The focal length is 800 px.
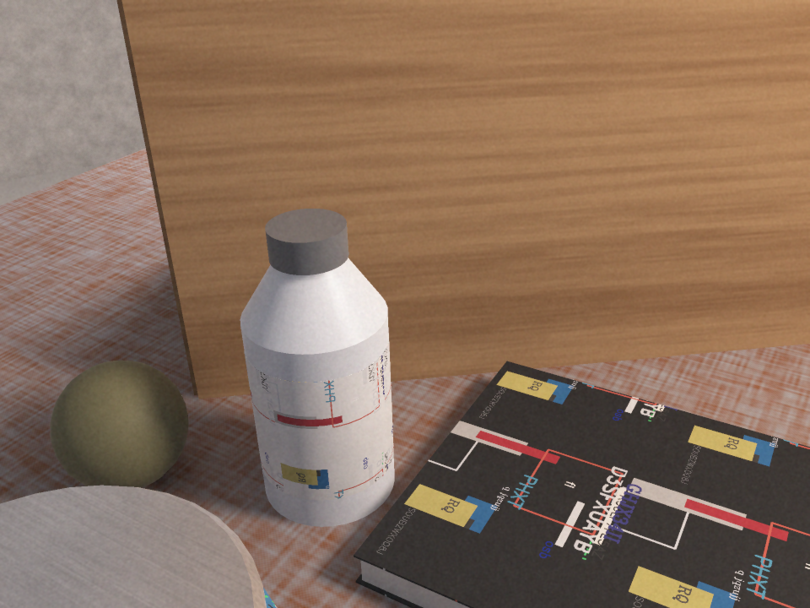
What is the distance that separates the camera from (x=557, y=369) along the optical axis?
1.402ft

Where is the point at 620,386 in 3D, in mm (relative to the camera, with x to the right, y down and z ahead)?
(111, 42, 413)

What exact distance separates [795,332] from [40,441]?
0.394 metres

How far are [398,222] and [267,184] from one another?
0.207 ft

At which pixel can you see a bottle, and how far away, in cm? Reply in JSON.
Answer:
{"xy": [319, 374], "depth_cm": 29.5}

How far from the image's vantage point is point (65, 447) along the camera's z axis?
0.326 m

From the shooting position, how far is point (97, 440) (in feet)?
1.056

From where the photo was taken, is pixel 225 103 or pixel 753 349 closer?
pixel 225 103

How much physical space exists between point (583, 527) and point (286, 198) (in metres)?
0.189

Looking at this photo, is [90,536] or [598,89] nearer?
[90,536]

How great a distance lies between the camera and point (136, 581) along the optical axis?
0.493 feet

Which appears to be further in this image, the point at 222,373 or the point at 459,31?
the point at 222,373

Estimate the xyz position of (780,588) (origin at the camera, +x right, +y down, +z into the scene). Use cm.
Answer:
(13.3, 10.0, 28.4)

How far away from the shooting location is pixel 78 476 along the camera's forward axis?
0.332m

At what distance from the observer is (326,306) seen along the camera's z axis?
0.292 m

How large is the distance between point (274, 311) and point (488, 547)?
4.71 inches

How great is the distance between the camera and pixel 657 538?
0.305 m

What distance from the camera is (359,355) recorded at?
0.299m
